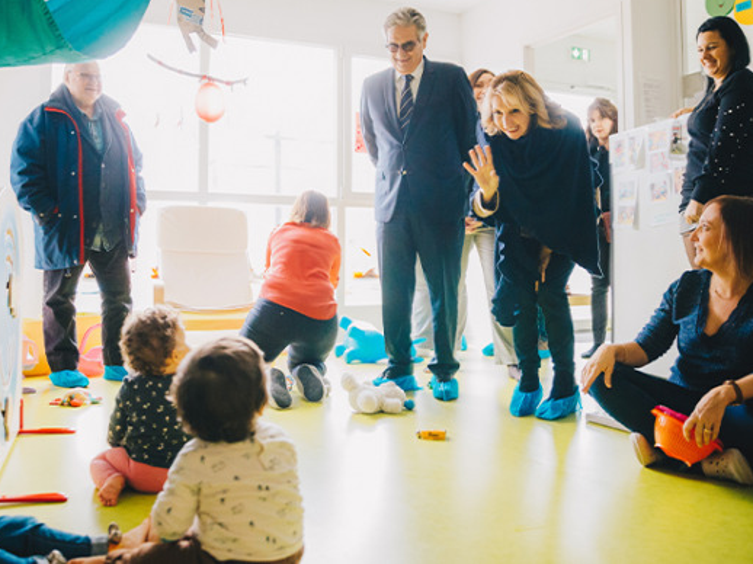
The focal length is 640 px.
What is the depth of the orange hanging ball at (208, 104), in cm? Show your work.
Edge pixels: (210, 81), (210, 123)
Actual span: about 25.8 cm
Span in pixels = 123 - 81 = 42 px
Distance from the camera = focal length * actual span / span in pixels = 640 * 25.8 / 42 = 393.1 cm
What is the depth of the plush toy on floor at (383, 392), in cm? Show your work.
Edge pixels: (342, 387), (414, 401)
Actual span: about 26.2 cm
Span in pixels = sqrt((414 - 342)^2 + (401 - 387)^2) = 73 px
Distance from the camera = focal length * actual span / span in pixels = 640 * 26.2 / 73 = 229.7 cm
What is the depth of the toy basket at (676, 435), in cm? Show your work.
Edge pixels: (651, 410), (712, 455)
Actual span: about 18.7 cm
Span in pixels = sqrt((712 - 651)^2 + (455 - 410)^2) = 76 px
Distance from the camera = focal length * actual span / span in pixels = 640 * 18.7 / 76 = 157.5 cm
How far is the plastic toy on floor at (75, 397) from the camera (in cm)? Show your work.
Edge pixels: (50, 400), (102, 400)
Actual span: about 19.6 cm
Span in pixels = 102 - 50 = 52 px
Distance from the camera = focal length * actual span / span in pixels = 640 * 19.6 / 52 = 241.2 cm
